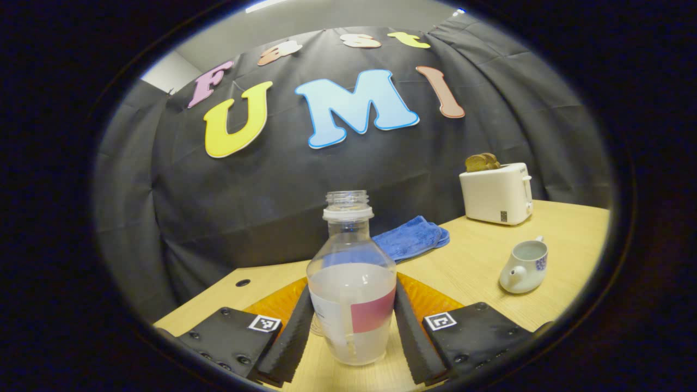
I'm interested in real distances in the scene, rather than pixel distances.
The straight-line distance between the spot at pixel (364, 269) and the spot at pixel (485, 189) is 19 inches.
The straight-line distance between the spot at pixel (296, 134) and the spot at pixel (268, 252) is 19 inches.
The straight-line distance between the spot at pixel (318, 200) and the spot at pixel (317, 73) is 22 inches.
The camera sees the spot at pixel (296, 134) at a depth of 20 inches.
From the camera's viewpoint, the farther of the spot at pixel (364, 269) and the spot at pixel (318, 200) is the spot at pixel (318, 200).
